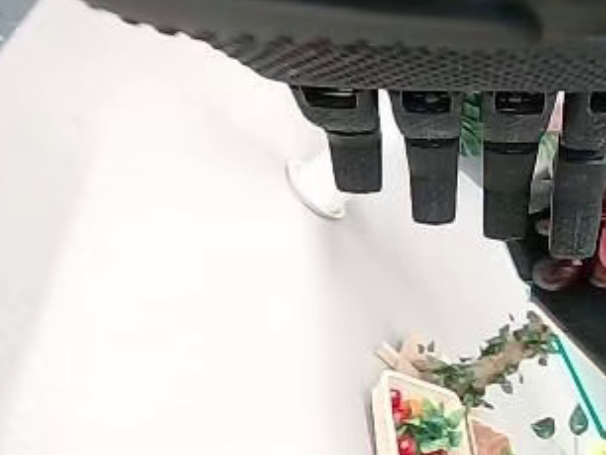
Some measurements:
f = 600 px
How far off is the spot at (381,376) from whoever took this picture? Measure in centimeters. 165.3 centimeters
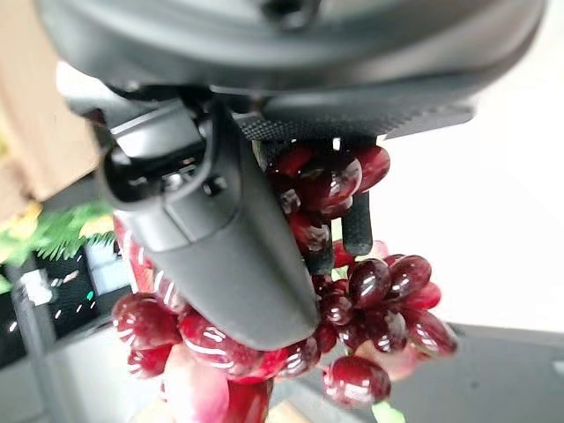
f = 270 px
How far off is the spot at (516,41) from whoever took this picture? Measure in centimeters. 4.7 centimeters
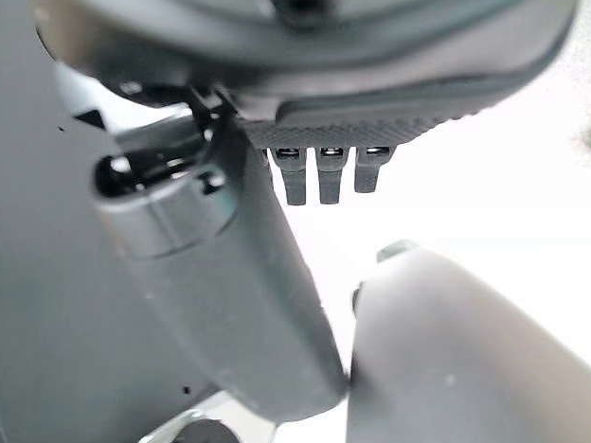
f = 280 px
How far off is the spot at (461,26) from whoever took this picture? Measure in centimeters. 4.4 centimeters
